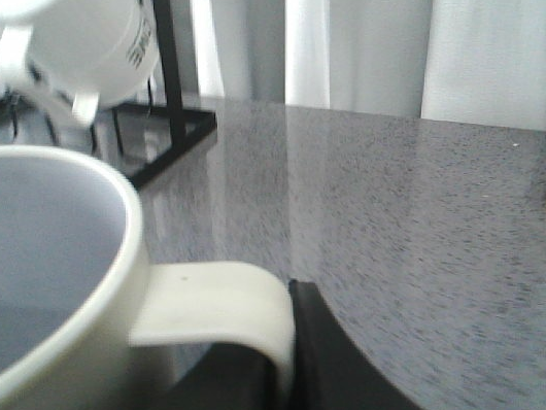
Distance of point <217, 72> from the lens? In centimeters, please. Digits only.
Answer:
53.5
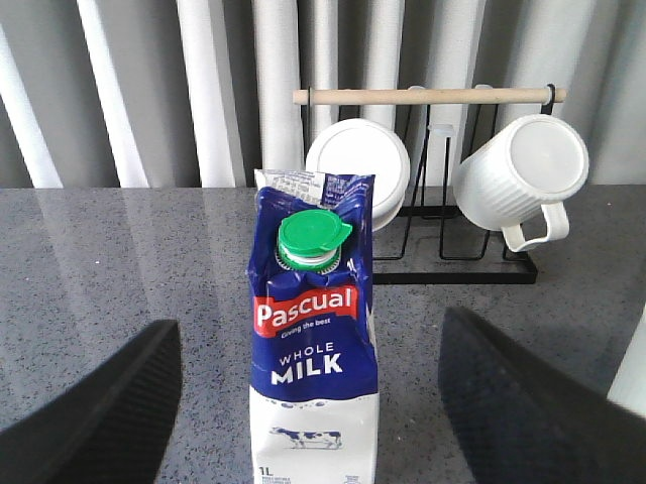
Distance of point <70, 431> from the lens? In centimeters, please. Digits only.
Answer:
6.8
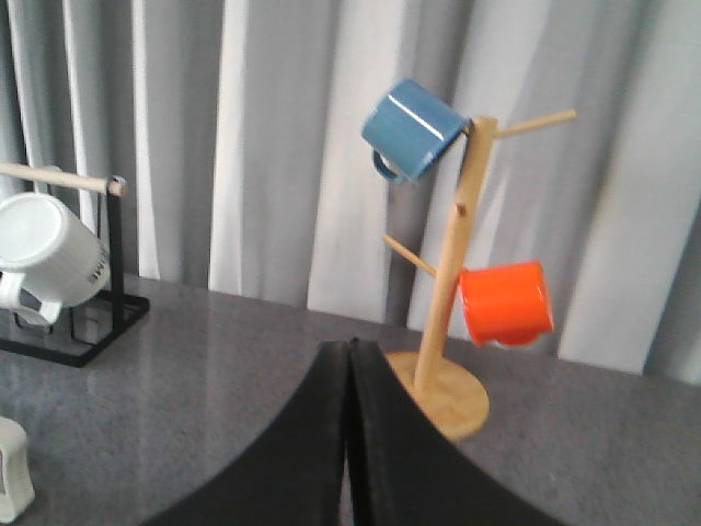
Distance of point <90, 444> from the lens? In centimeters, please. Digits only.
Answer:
45.2
